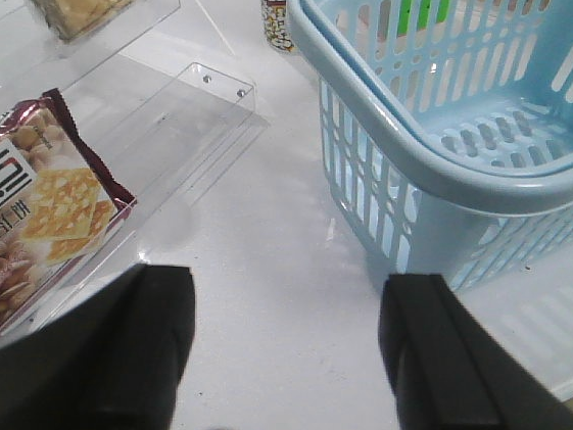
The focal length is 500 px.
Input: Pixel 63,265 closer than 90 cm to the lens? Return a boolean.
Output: True
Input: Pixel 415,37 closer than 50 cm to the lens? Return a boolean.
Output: True
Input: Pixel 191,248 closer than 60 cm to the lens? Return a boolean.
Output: True
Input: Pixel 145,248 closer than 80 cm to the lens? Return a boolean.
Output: True
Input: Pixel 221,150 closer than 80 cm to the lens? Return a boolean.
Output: True
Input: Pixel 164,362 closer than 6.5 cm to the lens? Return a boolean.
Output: False
